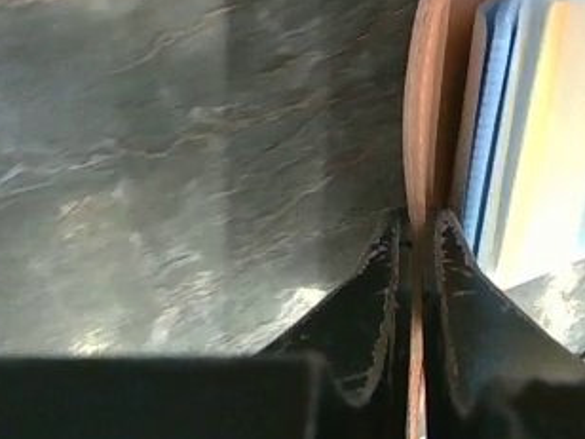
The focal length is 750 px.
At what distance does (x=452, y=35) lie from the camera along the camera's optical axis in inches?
6.82

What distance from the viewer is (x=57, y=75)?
136 millimetres

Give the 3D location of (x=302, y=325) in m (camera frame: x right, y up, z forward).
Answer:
(0.002, -0.013, 0.092)

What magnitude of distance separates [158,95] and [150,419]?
0.12 metres

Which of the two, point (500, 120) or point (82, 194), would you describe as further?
point (500, 120)

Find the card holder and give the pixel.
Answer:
[434,84]

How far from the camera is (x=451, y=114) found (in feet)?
0.59

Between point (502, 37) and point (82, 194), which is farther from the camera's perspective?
point (502, 37)

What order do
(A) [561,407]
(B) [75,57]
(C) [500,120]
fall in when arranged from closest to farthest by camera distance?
(A) [561,407] → (B) [75,57] → (C) [500,120]

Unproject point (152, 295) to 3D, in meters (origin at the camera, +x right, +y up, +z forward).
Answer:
(-0.029, -0.016, 0.168)

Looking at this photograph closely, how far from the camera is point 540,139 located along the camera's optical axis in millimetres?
201

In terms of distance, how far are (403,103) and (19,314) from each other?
95 mm

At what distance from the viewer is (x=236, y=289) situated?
0.593 ft

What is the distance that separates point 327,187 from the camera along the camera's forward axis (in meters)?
0.18

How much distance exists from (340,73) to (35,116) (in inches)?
2.55

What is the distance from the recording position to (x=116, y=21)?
0.14 m

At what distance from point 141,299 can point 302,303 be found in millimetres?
44

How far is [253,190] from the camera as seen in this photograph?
170 mm
